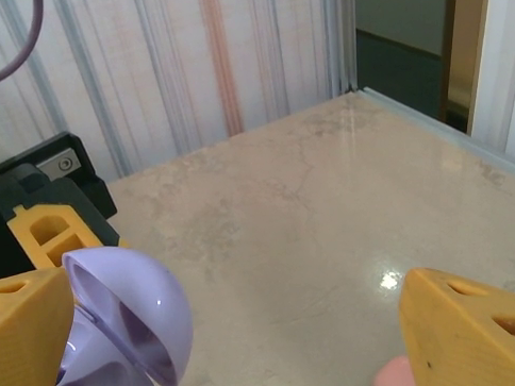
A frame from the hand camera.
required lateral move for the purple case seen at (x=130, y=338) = Left
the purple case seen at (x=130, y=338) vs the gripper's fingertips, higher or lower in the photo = Lower
